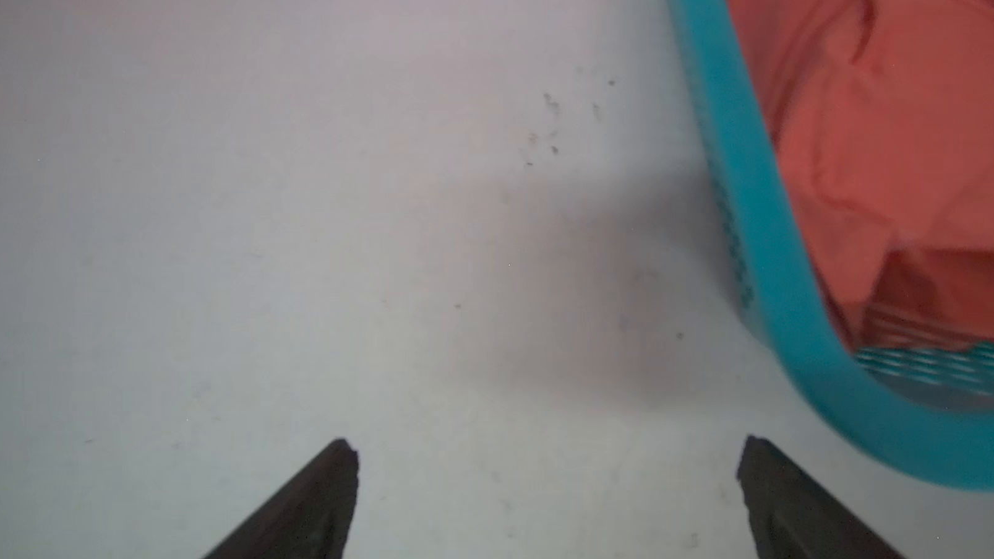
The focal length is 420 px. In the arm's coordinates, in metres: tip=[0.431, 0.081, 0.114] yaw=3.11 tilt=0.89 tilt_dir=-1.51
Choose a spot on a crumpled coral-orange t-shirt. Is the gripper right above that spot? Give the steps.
Crumpled coral-orange t-shirt: pixel (925, 114)
Where the gripper would land: (568, 443)
Error right in the image: about 0.136 m
Error up in the image: about 0.100 m
Image right, in the arm's axes = (cos(yaw), sin(yaw)) = (cos(3.11), sin(3.11)) = (-1.000, 0.032)
Image up, in the arm's axes = (-sin(yaw), cos(yaw)) = (-0.032, -1.000)
Move = error right * image right + error up * image up = 0.136 * (-1.000, 0.032) + 0.100 * (-0.032, -1.000) = (-0.139, -0.096) m
Goal = tip + move = (0.431, 0.081) + (-0.139, -0.096) = (0.292, -0.015) m
Length of the move = sqrt((-0.139)^2 + (-0.096)^2) = 0.169 m
Lined up (within 0.02 m)? 0.169 >= 0.02, so no
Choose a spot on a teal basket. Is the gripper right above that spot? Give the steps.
Teal basket: pixel (712, 49)
Where the gripper would land: (568, 443)
Error right in the image: about 0.052 m
Error up in the image: about 0.102 m
Image right, in the arm's axes = (cos(yaw), sin(yaw)) = (cos(3.11), sin(3.11)) = (-1.000, 0.032)
Image up, in the arm's axes = (-sin(yaw), cos(yaw)) = (-0.032, -1.000)
Move = error right * image right + error up * image up = 0.052 * (-1.000, 0.032) + 0.102 * (-0.032, -1.000) = (-0.055, -0.100) m
Goal = tip + move = (0.431, 0.081) + (-0.055, -0.100) = (0.376, -0.019) m
Length of the move = sqrt((-0.055)^2 + (-0.100)^2) = 0.114 m
Lined up (within 0.02 m)? 0.114 >= 0.02, so no
